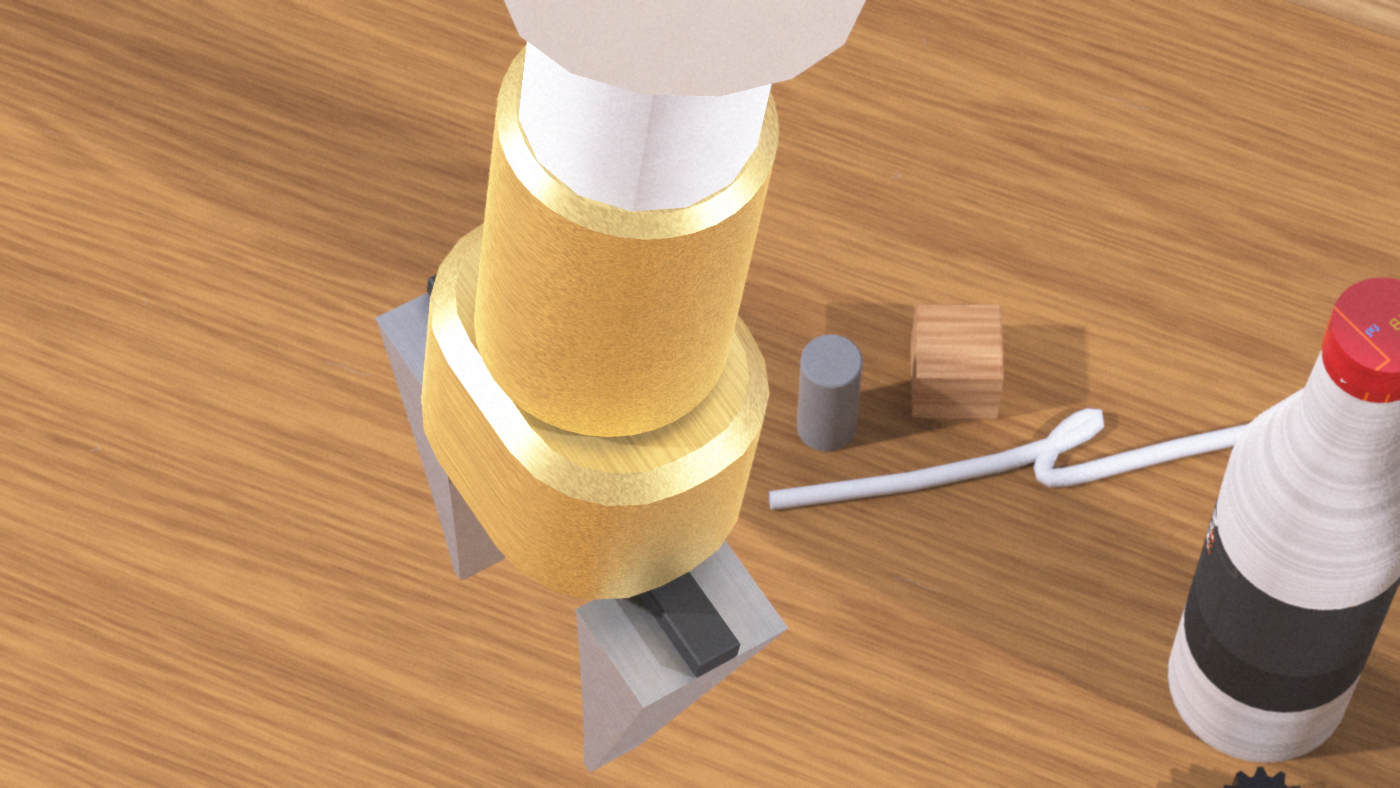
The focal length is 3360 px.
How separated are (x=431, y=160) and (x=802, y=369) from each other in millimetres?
178

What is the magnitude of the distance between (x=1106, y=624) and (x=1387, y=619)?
9.4 cm

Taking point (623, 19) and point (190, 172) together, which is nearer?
point (623, 19)

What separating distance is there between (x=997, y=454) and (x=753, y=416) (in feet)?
1.772

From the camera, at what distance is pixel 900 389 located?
45.95 inches

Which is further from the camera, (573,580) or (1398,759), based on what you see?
(1398,759)

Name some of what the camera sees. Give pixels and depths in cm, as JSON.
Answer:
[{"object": "cylinder", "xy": [829, 392], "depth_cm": 111.8}]

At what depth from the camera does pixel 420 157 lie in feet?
3.980

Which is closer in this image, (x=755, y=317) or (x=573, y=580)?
(x=573, y=580)

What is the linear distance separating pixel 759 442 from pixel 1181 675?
168 mm

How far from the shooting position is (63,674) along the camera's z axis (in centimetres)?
111.2

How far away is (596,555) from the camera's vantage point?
622 mm

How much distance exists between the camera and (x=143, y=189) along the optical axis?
1.206 m

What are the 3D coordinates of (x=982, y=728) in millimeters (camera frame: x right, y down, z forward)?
(93, 110, 1105)

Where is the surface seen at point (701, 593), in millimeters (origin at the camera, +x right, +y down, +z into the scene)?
(0, 38, 646)

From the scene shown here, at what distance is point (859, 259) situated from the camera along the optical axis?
3.914ft

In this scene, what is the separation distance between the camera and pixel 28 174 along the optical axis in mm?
1209

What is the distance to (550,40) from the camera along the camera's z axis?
0.495 m
